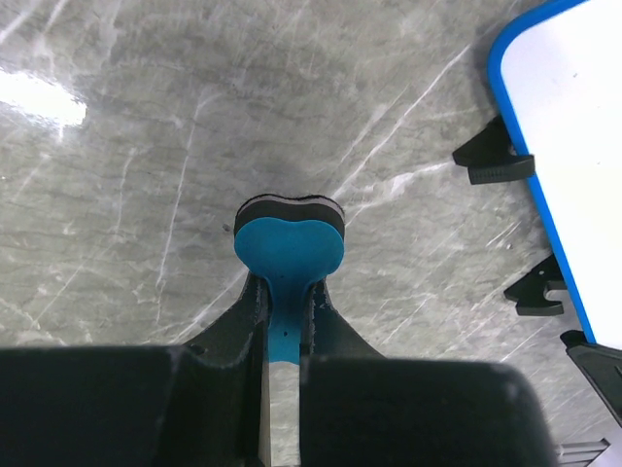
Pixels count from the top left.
Question: How do the spot at pixel x=487, y=299 and the spot at pixel x=381, y=207 compare, which is closer to the camera? Answer in a sentence.
Answer: Between the spot at pixel x=381, y=207 and the spot at pixel x=487, y=299, the nearer to the camera turns out to be the spot at pixel x=381, y=207.

Question: How do the spot at pixel x=58, y=320 and the spot at pixel x=430, y=272 compare, which is closer to the camera? Answer in a sentence.
Answer: Between the spot at pixel x=430, y=272 and the spot at pixel x=58, y=320, the nearer to the camera turns out to be the spot at pixel x=58, y=320.

Question: How do the spot at pixel x=97, y=98 and the spot at pixel x=183, y=184 compare, which is closer to the camera? Answer in a sentence.
Answer: Between the spot at pixel x=183, y=184 and the spot at pixel x=97, y=98, the nearer to the camera turns out to be the spot at pixel x=97, y=98.

